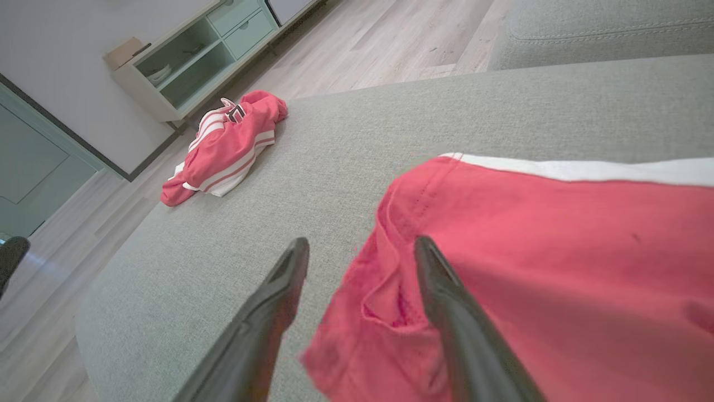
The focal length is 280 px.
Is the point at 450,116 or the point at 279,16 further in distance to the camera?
the point at 279,16

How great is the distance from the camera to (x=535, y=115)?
8.09 inches

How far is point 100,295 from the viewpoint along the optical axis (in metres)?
0.358

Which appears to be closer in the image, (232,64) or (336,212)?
(336,212)

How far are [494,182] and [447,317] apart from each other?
86 millimetres

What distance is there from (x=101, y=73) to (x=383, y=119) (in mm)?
2143

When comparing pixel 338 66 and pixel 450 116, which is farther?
pixel 338 66

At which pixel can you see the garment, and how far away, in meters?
(558,252), 0.100 meters

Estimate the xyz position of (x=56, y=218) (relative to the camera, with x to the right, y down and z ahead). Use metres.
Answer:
(-2.386, -0.041, 2.066)

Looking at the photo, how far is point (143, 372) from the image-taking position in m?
0.236

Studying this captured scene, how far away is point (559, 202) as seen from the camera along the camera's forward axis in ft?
0.380

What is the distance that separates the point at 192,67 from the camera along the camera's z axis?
5.815 feet

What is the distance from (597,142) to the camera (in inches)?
6.57

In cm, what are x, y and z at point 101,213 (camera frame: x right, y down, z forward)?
(-160.8, -6.4, 167.3)

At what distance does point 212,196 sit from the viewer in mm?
350

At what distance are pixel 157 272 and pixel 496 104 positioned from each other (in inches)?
15.28

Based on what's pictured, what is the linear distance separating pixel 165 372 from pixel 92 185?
2767mm

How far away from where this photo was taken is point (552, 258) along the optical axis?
101 mm
